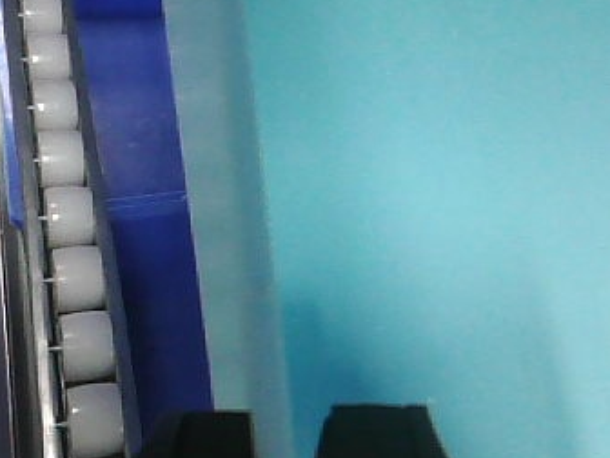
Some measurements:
**Question:** What distance separates the light blue bin at x=572, y=177 from the camera?
a) 31.5 in
b) 9.0 in
c) 16.9 in
d) 58.8 in
**Answer:** b)

**Question:** What distance separates point x=378, y=86 from the camera?
a) 4.7 in
b) 8.9 in
**Answer:** b)

**Question:** What distance separates point x=59, y=280 from the camera?
a) 79.2 in
b) 7.5 in
c) 16.5 in
d) 36.1 in
**Answer:** c)

